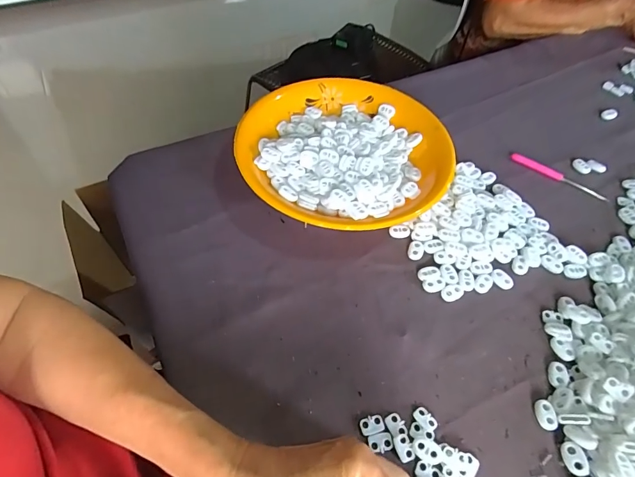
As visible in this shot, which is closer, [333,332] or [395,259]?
[333,332]

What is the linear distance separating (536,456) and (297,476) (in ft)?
0.651

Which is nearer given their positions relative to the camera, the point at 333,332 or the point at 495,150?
the point at 333,332

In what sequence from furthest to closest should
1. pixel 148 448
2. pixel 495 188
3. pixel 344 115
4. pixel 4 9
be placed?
pixel 4 9 > pixel 344 115 > pixel 495 188 > pixel 148 448

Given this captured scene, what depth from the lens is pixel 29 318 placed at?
0.265m

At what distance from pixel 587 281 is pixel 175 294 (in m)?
0.405

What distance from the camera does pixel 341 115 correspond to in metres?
0.510

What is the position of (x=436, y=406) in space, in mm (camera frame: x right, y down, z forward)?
(96, 136, 315)

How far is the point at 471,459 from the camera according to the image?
0.293 metres

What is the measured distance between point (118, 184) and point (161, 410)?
28.8 centimetres

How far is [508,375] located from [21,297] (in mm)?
385

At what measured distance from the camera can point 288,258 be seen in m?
0.392

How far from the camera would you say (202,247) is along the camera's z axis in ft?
1.277

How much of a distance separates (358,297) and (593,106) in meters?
0.503

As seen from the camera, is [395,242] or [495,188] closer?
[395,242]

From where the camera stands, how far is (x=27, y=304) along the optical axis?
271 mm

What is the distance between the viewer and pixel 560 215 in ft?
1.508

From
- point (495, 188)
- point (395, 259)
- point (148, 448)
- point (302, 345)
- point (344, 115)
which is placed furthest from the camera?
point (344, 115)

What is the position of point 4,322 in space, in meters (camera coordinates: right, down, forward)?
(-0.211, 0.056, 0.262)

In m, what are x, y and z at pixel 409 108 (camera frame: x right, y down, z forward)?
(0.118, -0.165, 0.495)

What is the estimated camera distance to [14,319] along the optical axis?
0.862ft

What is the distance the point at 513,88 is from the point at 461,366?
1.519ft

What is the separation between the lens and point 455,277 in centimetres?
38.5
